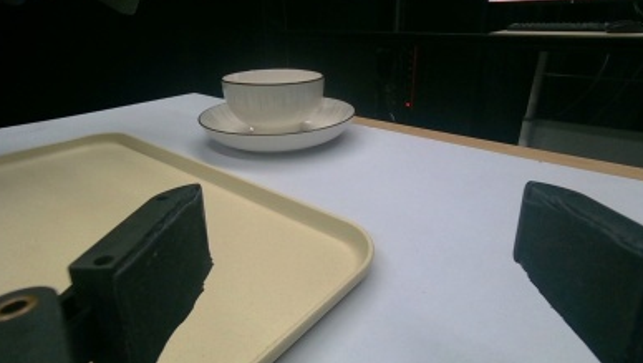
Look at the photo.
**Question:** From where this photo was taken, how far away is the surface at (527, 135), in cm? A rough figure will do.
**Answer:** The camera is separated from the surface at (527, 135) by 155cm.

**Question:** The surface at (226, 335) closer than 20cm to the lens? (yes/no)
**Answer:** yes

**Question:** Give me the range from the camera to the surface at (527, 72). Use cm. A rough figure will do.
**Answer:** The surface at (527, 72) lies at roughly 152cm from the camera.

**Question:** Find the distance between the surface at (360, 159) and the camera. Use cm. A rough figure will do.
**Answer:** The distance from the camera to the surface at (360, 159) is 37cm.

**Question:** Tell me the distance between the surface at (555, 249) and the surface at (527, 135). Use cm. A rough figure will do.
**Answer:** Measured in 3D, the distance from the surface at (555, 249) to the surface at (527, 135) is 171cm.

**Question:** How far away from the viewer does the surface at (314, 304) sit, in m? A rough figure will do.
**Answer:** The camera sees the surface at (314, 304) at a depth of 0.18m.

